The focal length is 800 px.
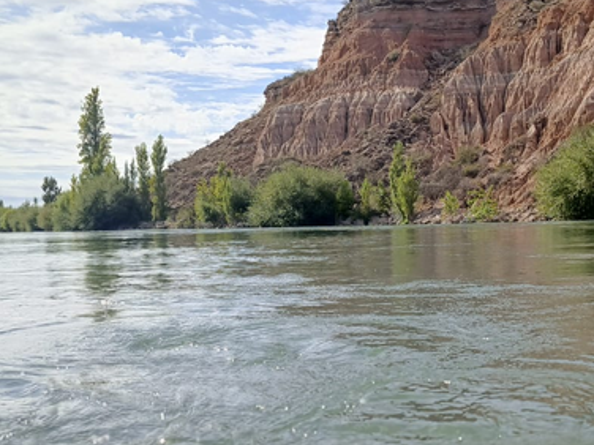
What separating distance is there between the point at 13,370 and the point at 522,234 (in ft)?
99.8

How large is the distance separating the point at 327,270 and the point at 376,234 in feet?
92.0

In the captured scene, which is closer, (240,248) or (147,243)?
(240,248)

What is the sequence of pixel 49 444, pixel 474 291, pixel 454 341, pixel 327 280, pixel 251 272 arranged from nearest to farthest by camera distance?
pixel 49 444, pixel 454 341, pixel 474 291, pixel 327 280, pixel 251 272

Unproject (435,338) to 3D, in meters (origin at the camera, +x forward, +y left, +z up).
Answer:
(8.03, -1.42, -1.19)

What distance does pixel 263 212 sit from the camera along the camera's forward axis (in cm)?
7704

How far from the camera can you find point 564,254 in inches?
788

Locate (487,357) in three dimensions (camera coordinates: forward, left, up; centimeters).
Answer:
(685, -168, -120)

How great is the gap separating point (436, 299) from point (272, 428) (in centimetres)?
700

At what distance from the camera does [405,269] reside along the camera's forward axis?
18.3 m

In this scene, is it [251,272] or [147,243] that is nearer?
[251,272]

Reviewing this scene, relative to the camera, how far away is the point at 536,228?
4262 centimetres

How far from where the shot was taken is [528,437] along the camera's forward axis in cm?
440

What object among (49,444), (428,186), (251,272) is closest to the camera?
(49,444)

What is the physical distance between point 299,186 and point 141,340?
66.1m

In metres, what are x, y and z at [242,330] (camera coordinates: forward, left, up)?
(9.46, 0.62, -1.28)

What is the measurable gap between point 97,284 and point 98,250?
21.9 metres

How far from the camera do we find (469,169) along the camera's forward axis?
74773 mm

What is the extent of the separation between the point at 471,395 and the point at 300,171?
233 feet

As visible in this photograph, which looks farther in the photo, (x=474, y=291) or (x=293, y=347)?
(x=474, y=291)

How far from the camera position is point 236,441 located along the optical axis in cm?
486

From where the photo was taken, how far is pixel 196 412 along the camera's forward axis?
5579mm

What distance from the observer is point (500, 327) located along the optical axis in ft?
27.9
